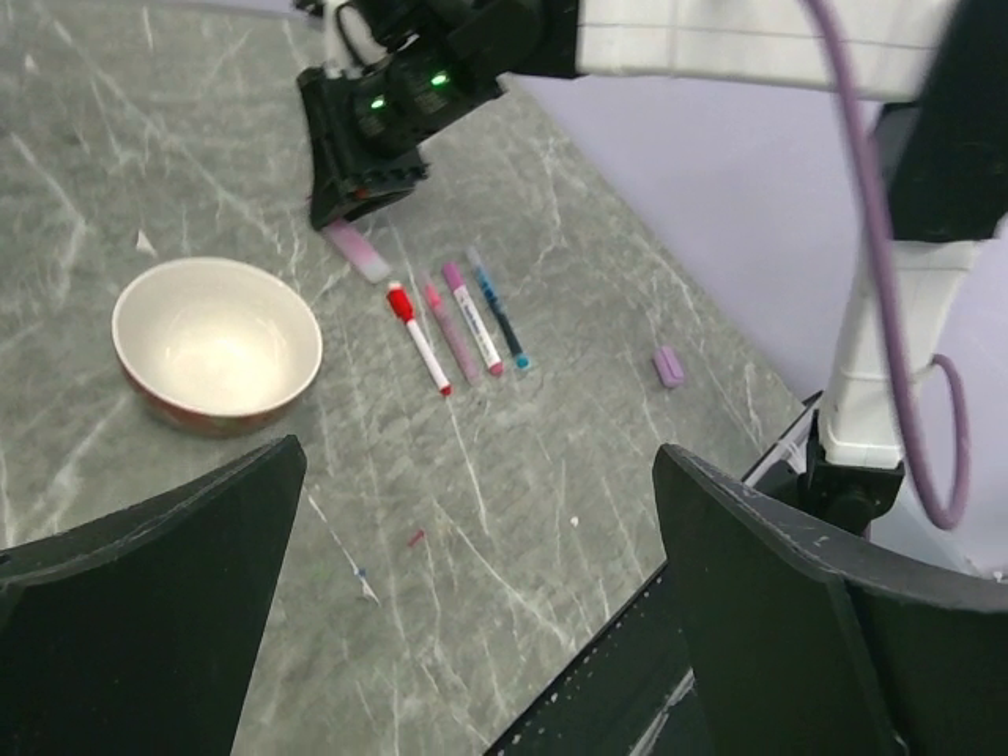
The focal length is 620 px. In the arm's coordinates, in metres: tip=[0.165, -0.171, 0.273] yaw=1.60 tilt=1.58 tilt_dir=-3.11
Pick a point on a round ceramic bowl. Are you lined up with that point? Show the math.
Round ceramic bowl: at (218, 339)
Spot straight below the gripper: (260, 688)
Gap right in the image ~ -0.084 m
Gap up in the image ~ 0.201 m
Image right, in the arm's axes = (cos(yaw), sin(yaw)) = (cos(1.60), sin(1.60)) = (-0.029, 1.000)
Image up, in the arm's axes = (-sin(yaw), cos(yaw)) = (-1.000, -0.029)
Move = gap right * image right + gap up * image up = -0.084 * (-0.029, 1.000) + 0.201 * (-1.000, -0.029) = (-0.199, -0.090) m
Goal = tip + move = (0.165, -0.171) + (-0.199, -0.090) = (-0.034, -0.261) m
Length of the move = sqrt((-0.199)**2 + (-0.090)**2) = 0.218 m
Lined up (within 0.02 m)? 0.218 >= 0.02, so no
